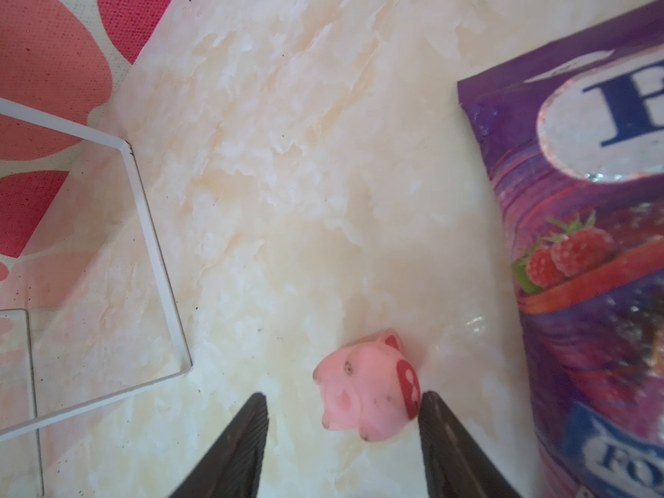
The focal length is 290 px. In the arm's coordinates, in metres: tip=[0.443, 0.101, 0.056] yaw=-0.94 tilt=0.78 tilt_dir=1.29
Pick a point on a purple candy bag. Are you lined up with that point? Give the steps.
Purple candy bag: pixel (638, 266)
Going straight down, the gripper lands at: (354, 395)
Error right in the image ≈ 0.078 m
Error up in the image ≈ 0.041 m
Image right, in the arm's axes = (cos(yaw), sin(yaw)) = (cos(-0.94), sin(-0.94)) = (0.590, -0.808)
Image up, in the arm's axes = (-sin(yaw), cos(yaw)) = (0.808, 0.590)
Move = error right × image right + error up × image up = 0.078 × (0.590, -0.808) + 0.041 × (0.808, 0.590) = (0.079, -0.039) m
Target = tip + move = (0.443, 0.101) + (0.079, -0.039) = (0.522, 0.062) m
Distance to move = √(0.079² + (-0.039)²) = 0.088 m
Lined up (within 0.02 m)? 0.088 ≥ 0.02, so no
